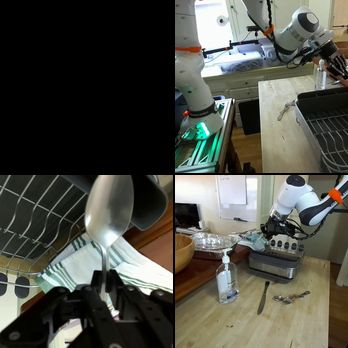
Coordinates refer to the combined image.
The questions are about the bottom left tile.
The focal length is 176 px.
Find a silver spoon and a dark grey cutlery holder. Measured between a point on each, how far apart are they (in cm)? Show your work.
Silver spoon: pixel (109, 206), depth ~ 15.6 cm
Dark grey cutlery holder: pixel (150, 206), depth ~ 23.1 cm
Difference across the image ~ 7.3 cm
Depth difference = 23.1 - 15.6 = 7.5 cm
Straight-line distance = sqrt(difference across the image**2 + depth difference**2) = sqrt(7.3**2 + 7.5**2) = 10.5 cm
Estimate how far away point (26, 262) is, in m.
0.48
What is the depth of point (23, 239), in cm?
40.0
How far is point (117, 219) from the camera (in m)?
0.16
